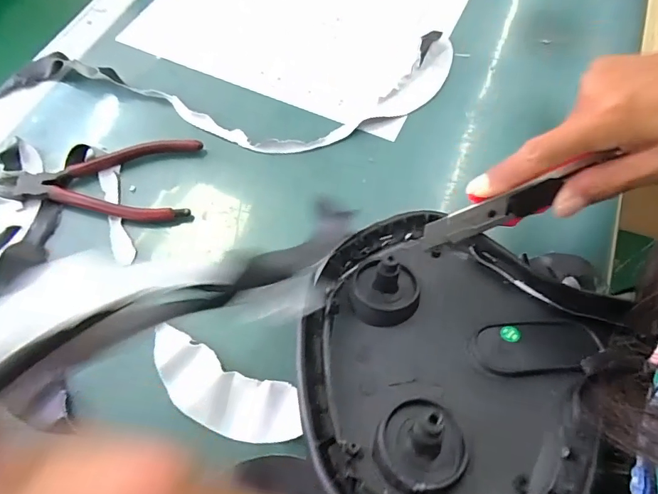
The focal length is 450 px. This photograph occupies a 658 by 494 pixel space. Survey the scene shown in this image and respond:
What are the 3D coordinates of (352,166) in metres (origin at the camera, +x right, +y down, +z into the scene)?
(0.020, -0.067, 0.367)

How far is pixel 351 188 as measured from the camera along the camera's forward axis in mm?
361

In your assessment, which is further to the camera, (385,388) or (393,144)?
(393,144)

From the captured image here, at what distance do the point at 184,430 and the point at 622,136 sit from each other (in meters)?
0.292

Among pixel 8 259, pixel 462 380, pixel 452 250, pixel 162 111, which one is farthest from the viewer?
pixel 162 111

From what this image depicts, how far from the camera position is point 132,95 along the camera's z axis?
0.418 meters

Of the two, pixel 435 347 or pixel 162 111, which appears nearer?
pixel 435 347

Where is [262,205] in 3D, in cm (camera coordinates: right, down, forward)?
(-5.2, -3.3, 35.9)

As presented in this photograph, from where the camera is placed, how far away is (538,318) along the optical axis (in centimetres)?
25.9

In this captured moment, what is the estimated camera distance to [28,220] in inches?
14.06

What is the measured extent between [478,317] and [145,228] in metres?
0.251

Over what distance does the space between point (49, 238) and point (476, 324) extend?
0.318m

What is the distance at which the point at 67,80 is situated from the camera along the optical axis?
428 mm

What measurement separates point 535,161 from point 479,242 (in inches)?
2.57

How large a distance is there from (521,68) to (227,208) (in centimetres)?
30.0

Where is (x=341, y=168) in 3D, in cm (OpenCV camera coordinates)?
(1.0, -6.5, 36.6)

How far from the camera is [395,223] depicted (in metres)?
0.288

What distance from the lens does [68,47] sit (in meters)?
0.450

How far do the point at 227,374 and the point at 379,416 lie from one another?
0.381ft

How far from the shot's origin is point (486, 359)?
0.239 metres

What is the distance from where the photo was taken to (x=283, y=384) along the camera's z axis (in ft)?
0.966

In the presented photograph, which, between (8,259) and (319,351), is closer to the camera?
(319,351)

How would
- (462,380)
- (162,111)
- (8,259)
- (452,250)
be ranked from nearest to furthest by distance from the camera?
(462,380) → (452,250) → (8,259) → (162,111)
